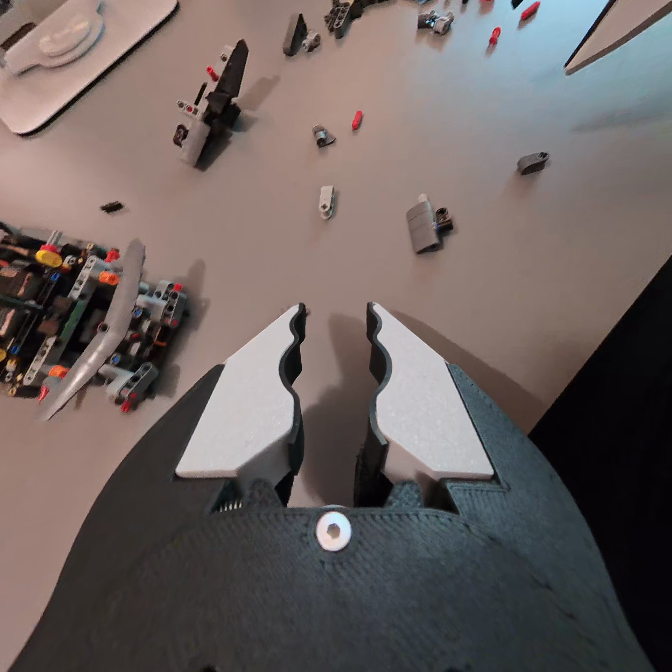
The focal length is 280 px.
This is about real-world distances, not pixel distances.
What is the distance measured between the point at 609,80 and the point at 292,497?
1.069ft

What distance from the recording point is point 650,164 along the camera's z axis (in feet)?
0.538

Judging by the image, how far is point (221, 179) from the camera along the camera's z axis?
0.224 m

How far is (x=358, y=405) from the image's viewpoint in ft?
0.518

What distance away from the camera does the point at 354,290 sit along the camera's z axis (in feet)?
0.581

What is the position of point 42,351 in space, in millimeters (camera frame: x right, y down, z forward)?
(-181, 10, 174)

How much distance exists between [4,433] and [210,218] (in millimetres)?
207

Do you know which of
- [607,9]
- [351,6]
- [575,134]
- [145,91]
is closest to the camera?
[607,9]

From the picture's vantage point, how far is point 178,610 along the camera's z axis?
4.1 centimetres

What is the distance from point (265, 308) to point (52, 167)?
0.902ft

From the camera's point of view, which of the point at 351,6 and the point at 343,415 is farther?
the point at 351,6

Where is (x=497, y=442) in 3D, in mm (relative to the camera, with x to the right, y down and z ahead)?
(39, 26, 69)

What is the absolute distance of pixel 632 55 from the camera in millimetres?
186

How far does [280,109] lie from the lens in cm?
23.3

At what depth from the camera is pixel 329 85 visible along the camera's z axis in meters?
0.230

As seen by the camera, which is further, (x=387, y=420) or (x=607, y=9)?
(x=607, y=9)

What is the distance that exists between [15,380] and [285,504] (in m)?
0.179

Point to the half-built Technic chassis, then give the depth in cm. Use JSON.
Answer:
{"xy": [87, 319], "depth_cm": 19.4}
